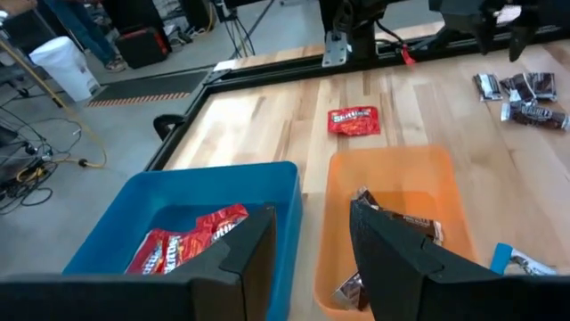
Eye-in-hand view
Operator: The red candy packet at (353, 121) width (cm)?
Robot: 8.2cm.
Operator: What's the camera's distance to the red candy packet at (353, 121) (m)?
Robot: 0.475m.
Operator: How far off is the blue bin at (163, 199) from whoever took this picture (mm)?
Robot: 443mm.
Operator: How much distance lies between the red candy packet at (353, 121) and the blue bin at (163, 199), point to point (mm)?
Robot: 325mm.
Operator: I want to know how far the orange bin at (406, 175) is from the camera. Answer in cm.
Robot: 35.0cm.
